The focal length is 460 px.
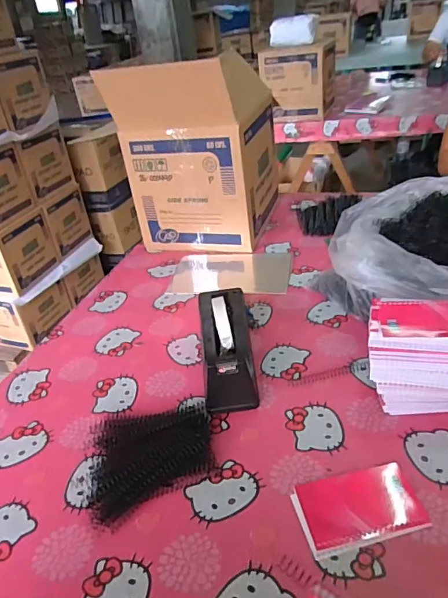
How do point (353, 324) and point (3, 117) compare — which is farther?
point (3, 117)

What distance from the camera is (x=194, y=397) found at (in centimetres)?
71.7

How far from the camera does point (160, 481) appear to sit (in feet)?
1.911

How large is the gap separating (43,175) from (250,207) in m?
1.537

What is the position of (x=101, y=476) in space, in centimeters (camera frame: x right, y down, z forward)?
(-15.8, 22.7, 59.2)

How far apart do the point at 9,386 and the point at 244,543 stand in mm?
495

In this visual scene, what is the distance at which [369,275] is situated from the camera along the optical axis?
73.5 cm

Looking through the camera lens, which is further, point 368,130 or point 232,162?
point 368,130

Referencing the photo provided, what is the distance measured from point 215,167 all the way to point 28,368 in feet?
1.820

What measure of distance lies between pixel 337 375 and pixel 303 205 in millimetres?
694

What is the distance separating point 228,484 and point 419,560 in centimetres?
22.5

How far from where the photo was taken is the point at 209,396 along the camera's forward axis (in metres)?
0.650

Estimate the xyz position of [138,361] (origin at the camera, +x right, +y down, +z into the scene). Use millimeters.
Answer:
(-152, 110, 813)

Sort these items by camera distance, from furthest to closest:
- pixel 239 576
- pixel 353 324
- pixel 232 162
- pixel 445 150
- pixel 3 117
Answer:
1. pixel 3 117
2. pixel 445 150
3. pixel 232 162
4. pixel 353 324
5. pixel 239 576

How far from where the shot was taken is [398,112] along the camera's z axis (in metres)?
2.130

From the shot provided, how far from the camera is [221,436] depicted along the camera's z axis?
0.639 metres

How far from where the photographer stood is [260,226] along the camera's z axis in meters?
1.146

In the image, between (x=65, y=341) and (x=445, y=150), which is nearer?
(x=65, y=341)

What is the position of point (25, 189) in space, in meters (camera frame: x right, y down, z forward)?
(-0.917, -0.506, 2.123)

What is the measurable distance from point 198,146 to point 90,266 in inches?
70.37

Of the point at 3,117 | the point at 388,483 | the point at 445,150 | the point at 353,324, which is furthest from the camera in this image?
the point at 3,117

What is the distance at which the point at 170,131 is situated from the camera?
1.003 m

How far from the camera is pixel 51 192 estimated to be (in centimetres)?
228.4
